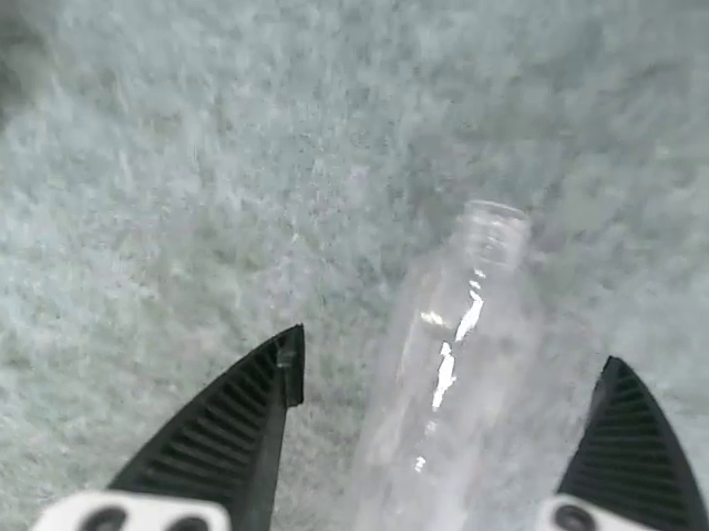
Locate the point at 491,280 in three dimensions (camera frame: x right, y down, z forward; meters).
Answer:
(0.042, 0.005, 0.166)

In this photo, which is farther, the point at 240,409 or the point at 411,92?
the point at 411,92

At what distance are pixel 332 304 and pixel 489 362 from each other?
0.060 metres

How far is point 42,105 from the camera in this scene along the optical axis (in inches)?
5.87

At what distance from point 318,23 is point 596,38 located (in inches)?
3.04

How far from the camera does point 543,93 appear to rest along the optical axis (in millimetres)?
145

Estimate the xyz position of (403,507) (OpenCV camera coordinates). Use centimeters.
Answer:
(1.6, 9.9, 20.6)

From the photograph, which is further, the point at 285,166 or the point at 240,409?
the point at 285,166

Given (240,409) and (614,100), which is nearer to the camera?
(240,409)

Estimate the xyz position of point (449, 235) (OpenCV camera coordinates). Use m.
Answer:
(0.027, -0.010, 0.161)

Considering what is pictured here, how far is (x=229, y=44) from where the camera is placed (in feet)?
0.465

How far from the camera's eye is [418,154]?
15.1 centimetres

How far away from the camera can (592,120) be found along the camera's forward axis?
0.483 ft

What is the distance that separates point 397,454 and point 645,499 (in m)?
0.129

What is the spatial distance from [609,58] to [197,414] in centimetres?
14.1

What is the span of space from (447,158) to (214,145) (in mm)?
71

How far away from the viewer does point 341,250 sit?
16.3cm

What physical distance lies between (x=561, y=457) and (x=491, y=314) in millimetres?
71

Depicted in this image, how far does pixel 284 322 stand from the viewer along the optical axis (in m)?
0.174

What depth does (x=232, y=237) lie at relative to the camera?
0.162 metres

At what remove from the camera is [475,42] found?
14.0 centimetres
